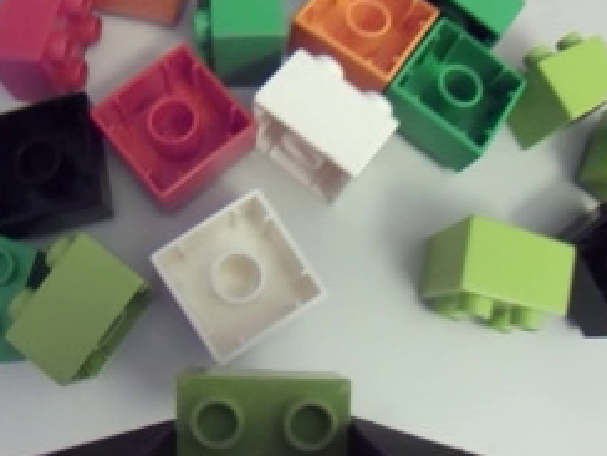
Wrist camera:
In the real scene, the piled square duplo bricks at (242, 275) and point (533, 452) are separated by 10.6 centimeters, point to point.
The distance between the lens and point (182, 113) is 14.6 centimeters.
Point (212, 83) and the green brick at (264, 432) are 9.0 centimeters apart.
The depth of the green brick at (264, 432) is 9.8 centimeters.
Relative to the camera, point (120, 300) sits at a depth of 12.1 centimeters.
In camera coordinates, the piled square duplo bricks at (242, 275) has a depth of 14.0 centimeters.
